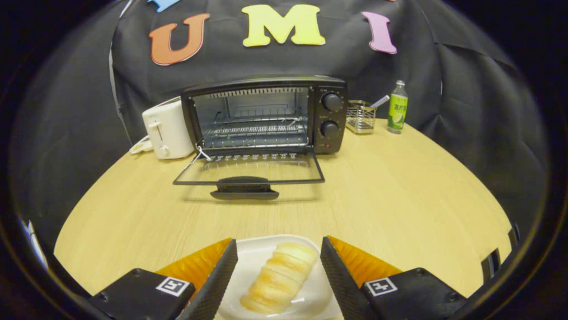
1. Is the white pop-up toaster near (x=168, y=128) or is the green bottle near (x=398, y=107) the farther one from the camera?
the green bottle
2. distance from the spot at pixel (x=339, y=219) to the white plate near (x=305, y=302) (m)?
0.145 m
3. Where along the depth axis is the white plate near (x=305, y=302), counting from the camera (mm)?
138 mm
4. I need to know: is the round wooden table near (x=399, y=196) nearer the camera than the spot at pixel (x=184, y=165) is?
yes
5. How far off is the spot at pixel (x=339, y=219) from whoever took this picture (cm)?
24.7 cm
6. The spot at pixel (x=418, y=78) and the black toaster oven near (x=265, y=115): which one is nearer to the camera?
the black toaster oven near (x=265, y=115)
